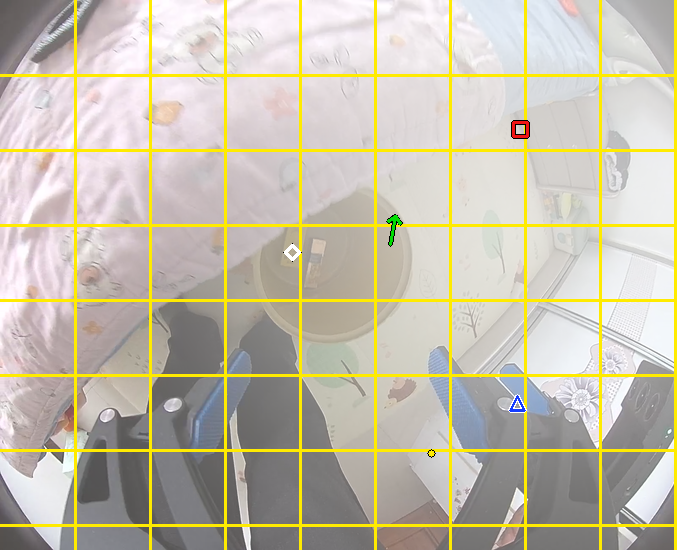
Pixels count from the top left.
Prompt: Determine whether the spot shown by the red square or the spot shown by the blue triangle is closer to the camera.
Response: The spot shown by the blue triangle

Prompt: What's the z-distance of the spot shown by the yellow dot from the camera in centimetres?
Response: 97.5 cm

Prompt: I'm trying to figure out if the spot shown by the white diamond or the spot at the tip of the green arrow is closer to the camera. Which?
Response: The spot at the tip of the green arrow

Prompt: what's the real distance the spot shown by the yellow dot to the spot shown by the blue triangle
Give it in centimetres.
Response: 123.9 cm

